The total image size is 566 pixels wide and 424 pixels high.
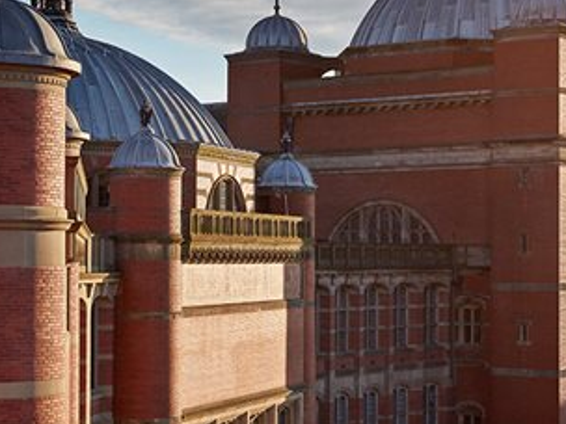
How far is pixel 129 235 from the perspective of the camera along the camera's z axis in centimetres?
3097

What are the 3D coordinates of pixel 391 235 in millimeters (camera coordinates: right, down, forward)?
(3984, 849, 53132)

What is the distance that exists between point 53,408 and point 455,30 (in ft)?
120

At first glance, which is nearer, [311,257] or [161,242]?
[161,242]

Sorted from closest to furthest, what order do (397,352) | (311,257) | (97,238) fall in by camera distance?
1. (97,238)
2. (311,257)
3. (397,352)

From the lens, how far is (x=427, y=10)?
57.2 m

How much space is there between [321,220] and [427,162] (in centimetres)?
536

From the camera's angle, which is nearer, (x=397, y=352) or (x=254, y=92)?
(x=397, y=352)

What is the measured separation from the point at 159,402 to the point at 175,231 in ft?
12.0

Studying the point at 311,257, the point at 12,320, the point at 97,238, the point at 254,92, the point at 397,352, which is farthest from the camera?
the point at 254,92

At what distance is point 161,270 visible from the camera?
31149 mm

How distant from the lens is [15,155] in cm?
2223

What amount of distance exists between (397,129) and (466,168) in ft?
11.3

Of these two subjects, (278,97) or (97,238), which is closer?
(97,238)

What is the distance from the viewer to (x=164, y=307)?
1227 inches

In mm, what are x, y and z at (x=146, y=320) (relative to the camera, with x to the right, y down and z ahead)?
(-2853, 2292, 31120)

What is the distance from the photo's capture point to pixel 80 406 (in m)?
28.2

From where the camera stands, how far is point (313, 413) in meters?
41.1

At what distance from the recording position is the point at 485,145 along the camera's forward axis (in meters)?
49.8

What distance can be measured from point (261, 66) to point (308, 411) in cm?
1917

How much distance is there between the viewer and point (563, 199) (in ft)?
158

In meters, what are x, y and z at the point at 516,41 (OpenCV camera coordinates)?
(7.89, -5.78, 48.74)

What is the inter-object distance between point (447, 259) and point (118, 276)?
20620 mm
